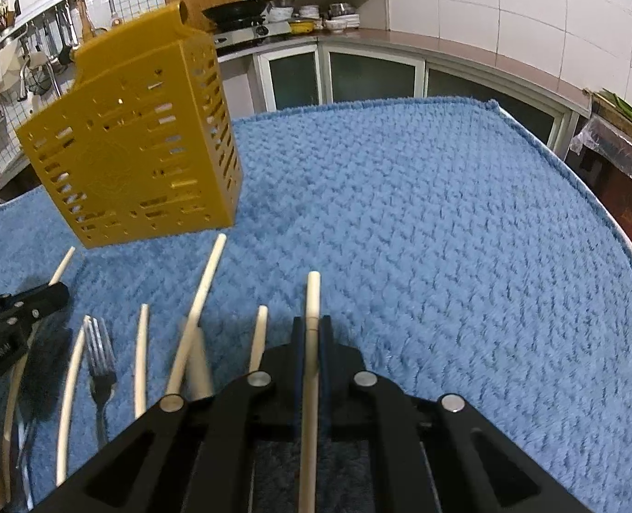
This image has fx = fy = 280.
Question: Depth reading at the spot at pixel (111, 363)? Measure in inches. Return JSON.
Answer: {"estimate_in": 5.0}

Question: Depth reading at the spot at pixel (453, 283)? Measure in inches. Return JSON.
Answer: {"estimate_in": 6.0}

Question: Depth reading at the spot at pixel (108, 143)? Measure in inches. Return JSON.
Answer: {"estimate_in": 5.2}

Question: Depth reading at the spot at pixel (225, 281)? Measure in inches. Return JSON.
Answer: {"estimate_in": 6.5}

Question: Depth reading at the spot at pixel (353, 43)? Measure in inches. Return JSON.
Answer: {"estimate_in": 34.7}

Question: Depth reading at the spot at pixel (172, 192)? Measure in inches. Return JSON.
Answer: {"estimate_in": 6.6}

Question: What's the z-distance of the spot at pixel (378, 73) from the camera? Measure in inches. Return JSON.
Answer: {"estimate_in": 35.9}

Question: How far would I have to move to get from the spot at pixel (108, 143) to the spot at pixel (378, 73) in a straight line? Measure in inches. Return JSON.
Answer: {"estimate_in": 42.2}

